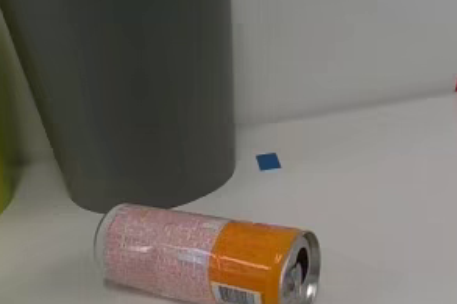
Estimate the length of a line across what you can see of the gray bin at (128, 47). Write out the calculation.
Physical size ≈ 16.5 cm
Edge pixels: (28, 79), (232, 38)
Size in pixels = sqrt((232 - 28)^2 + (79 - 38)^2) = 208 px
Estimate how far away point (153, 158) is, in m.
0.484
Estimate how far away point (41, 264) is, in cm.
45.8
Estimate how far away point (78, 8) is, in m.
0.421
